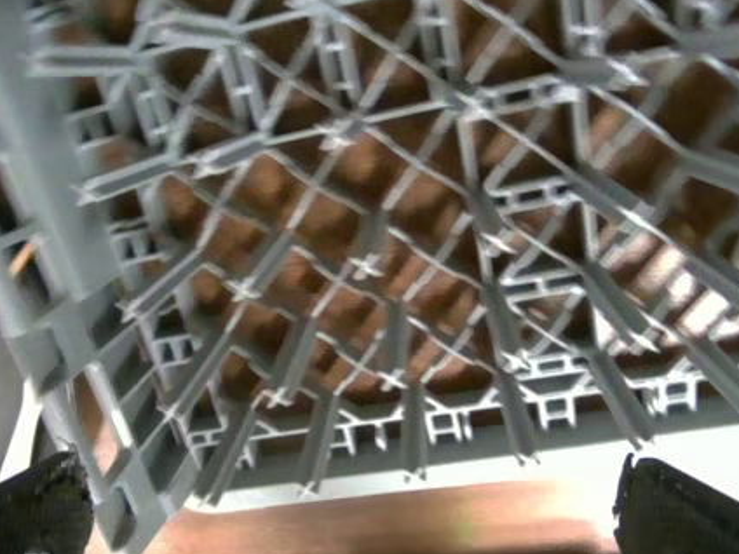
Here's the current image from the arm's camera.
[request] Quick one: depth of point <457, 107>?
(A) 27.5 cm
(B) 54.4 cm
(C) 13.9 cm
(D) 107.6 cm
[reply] (A)
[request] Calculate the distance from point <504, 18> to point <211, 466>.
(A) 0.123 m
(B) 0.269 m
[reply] (B)
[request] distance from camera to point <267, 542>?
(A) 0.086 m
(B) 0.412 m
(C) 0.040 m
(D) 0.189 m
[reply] (B)
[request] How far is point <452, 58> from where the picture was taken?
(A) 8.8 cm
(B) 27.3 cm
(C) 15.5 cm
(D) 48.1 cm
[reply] (B)
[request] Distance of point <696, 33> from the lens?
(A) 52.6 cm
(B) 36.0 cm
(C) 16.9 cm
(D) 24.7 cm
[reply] (D)
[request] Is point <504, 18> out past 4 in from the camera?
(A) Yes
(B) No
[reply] (A)
